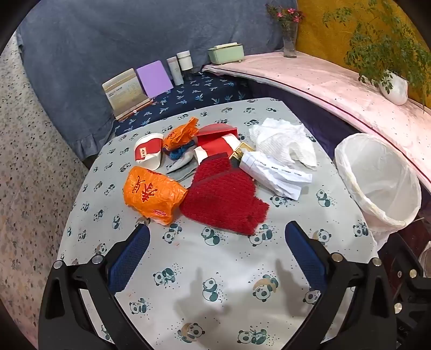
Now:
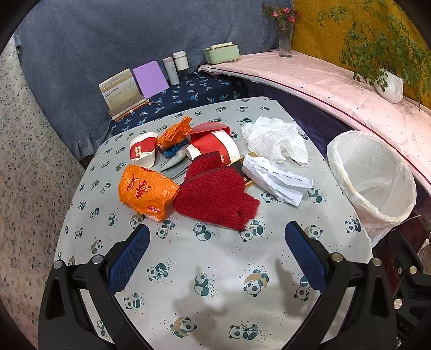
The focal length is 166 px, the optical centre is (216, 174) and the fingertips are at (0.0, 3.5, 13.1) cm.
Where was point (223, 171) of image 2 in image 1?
[232, 175]
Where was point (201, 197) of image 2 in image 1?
[210, 201]
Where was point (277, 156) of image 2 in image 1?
[286, 159]
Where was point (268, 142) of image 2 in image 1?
[277, 144]
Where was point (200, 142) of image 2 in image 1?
[207, 144]
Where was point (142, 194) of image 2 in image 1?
[148, 198]
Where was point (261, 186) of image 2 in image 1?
[270, 189]
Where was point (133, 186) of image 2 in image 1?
[139, 189]
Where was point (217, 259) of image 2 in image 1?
[225, 264]
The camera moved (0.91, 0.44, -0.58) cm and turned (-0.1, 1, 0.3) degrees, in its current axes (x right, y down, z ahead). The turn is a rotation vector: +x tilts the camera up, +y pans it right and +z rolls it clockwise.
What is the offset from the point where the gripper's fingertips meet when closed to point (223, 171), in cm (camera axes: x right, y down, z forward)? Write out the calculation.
Same point in image 1: (232, 175)
Lens distortion: small
Corrected for the turn = (232, 175) rotated by (0.1, -1, -0.3) degrees = (229, 175)
Shift in x = 229 - 223 = 6 px, too small to triangulate
Depth ≈ 26.3 cm
Right of the camera = (x - centre x) × depth / focal length = (223 - 216) × 26.3 / 166 = 1.1 cm
Down from the camera = (y - centre y) × depth / focal length = (171 - 174) × 26.3 / 166 = -0.5 cm
Offset = (right, down, depth) - fingertips = (1.1, -0.5, 26.3) - (0.0, 3.5, 13.1) = (1.1, -4.0, 13.2) cm
Between the fingers? no
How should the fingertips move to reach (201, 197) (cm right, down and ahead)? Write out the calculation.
Same point in image 1: (210, 201)
Lens distortion: small
Corrected for the turn = (210, 201) rotated by (0.1, -1, -0.3) degrees = (207, 201)
Shift in x = 207 - 201 = 6 px, too small to triangulate
Depth ≈ 25.1 cm
Right of the camera = (x - centre x) × depth / focal length = (201 - 216) × 25.1 / 166 = -2.3 cm
Down from the camera = (y - centre y) × depth / focal length = (197 - 174) × 25.1 / 166 = 3.5 cm
Offset = (right, down, depth) - fingertips = (-2.3, 3.5, 25.1) - (0.0, 3.5, 13.1) = (-2.3, 0.0, 12.0) cm
Between the fingers? no
